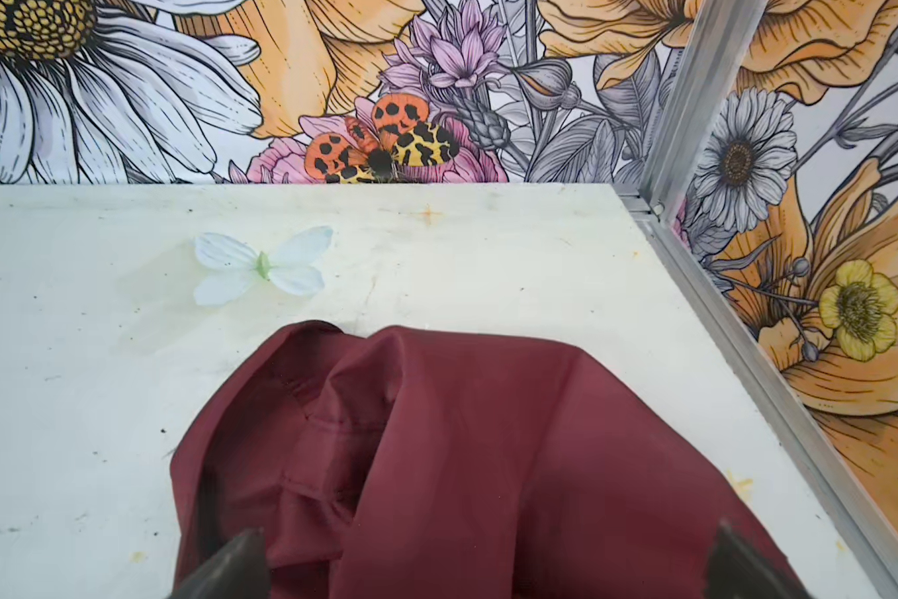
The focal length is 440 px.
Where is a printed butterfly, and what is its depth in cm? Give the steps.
Pixel: (364, 156)
Edges: (305, 167), (433, 123)
Size in the image = √((433 - 305)² + (167 - 123)²) = 135 px
True size ≈ 13.6 cm
Distance = focal length · true size / size in the image = 440 · 13.6 / 135 = 44.3 cm
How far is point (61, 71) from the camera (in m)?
0.36
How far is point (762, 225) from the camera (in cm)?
39.5
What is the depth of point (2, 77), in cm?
35.9
